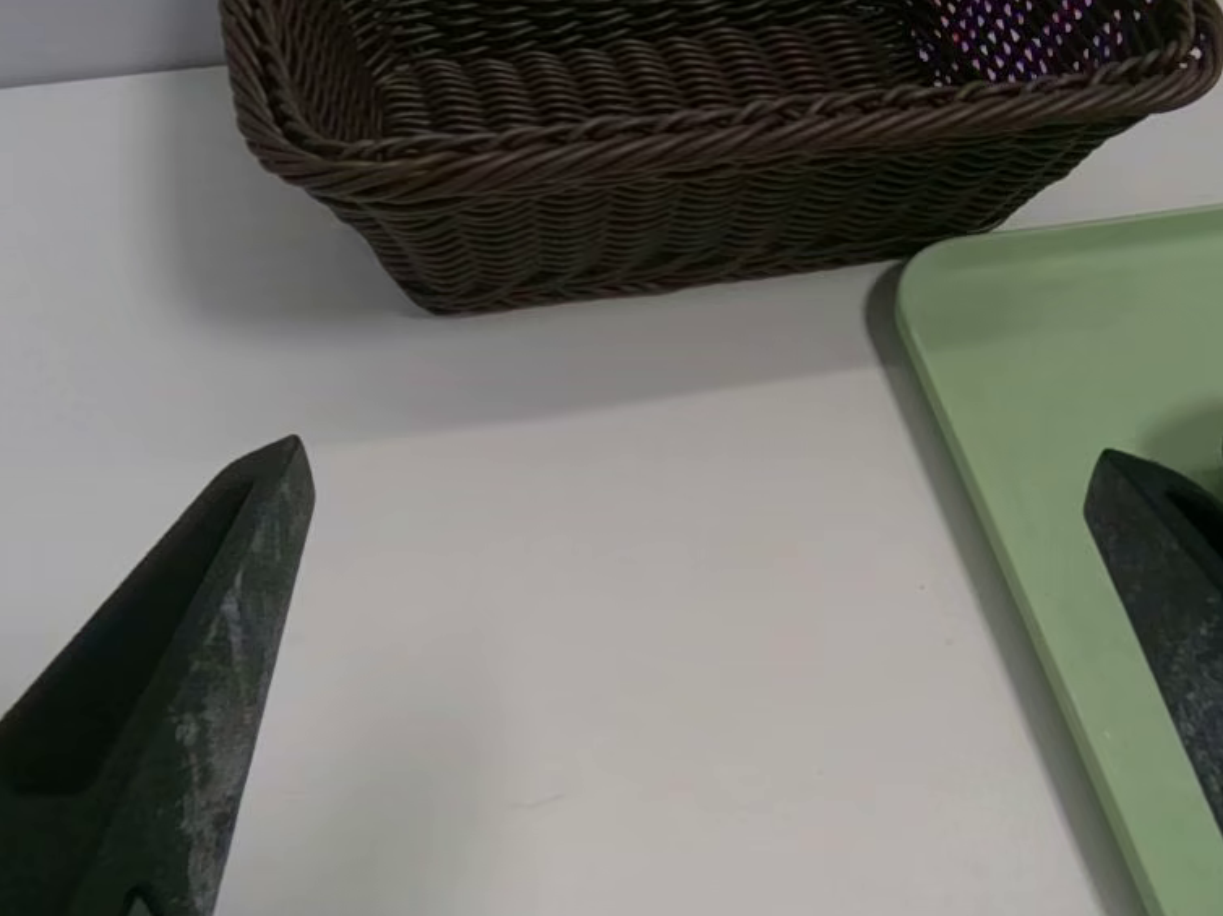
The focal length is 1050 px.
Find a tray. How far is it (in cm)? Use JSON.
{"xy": [1095, 334], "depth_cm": 37.8}
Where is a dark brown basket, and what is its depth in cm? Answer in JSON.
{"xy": [685, 124], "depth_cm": 28.7}
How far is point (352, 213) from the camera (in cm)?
31.5
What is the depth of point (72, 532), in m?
0.330
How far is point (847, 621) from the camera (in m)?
0.319
